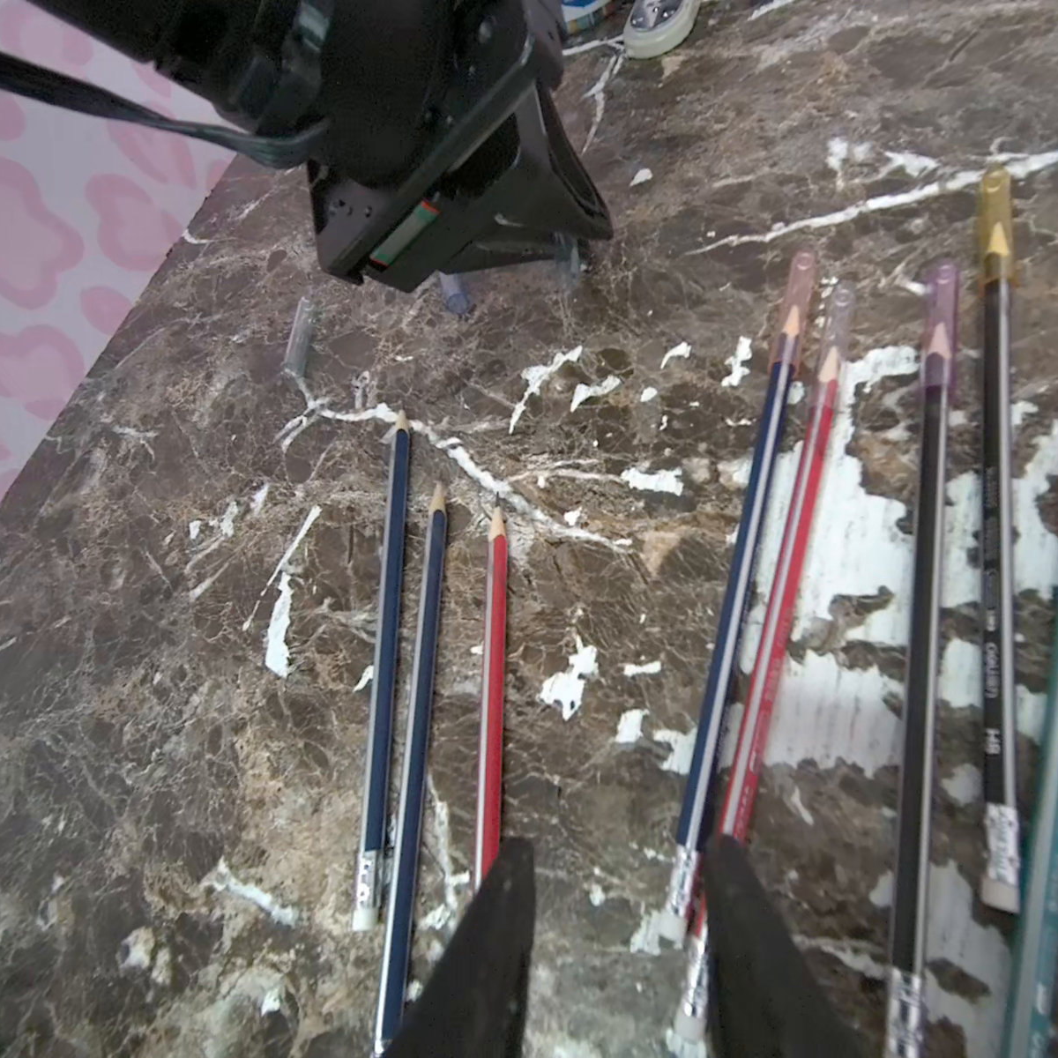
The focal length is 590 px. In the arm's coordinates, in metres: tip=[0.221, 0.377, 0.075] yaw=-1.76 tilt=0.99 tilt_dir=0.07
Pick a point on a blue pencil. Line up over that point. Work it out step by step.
Blue pencil: pixel (381, 729)
Going straight down, the gripper lands at: (713, 868)
Gap right in the picture ≈ -0.107 m
Gap up in the picture ≈ 0.037 m
Picture right, in the arm's axes = (cos(yaw), sin(yaw)) = (cos(-1.76), sin(-1.76)) = (-0.188, -0.982)
Picture up, in the arm's axes = (-sin(yaw), cos(yaw)) = (0.982, -0.188)
Move = gap right × picture right + gap up × picture up = -0.107 × (-0.188, -0.982) + 0.037 × (0.982, -0.188) = (0.056, 0.098) m
New position = tip + move = (0.221, 0.377) + (0.056, 0.098) = (0.277, 0.475) m
Length of the move = √(0.056² + 0.098²) = 0.113 m
Already lined up (within 0.02 m)? 0.113 ≥ 0.02, so no
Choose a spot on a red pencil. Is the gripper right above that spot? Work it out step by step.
Red pencil: pixel (498, 526)
Going straight down, the gripper lands at: (713, 868)
Gap right in the picture ≈ -0.072 m
Gap up in the picture ≈ 0.102 m
Picture right, in the arm's axes = (cos(yaw), sin(yaw)) = (cos(-1.76), sin(-1.76)) = (-0.188, -0.982)
Picture up, in the arm's axes = (-sin(yaw), cos(yaw)) = (0.982, -0.188)
Move = gap right × picture right + gap up × picture up = -0.072 × (-0.188, -0.982) + 0.102 × (0.982, -0.188) = (0.114, 0.052) m
New position = tip + move = (0.221, 0.377) + (0.114, 0.052) = (0.335, 0.429) m
Length of the move = √(0.114² + 0.052²) = 0.125 m
Lined up (within 0.02 m)? 0.125 ≥ 0.02, so no
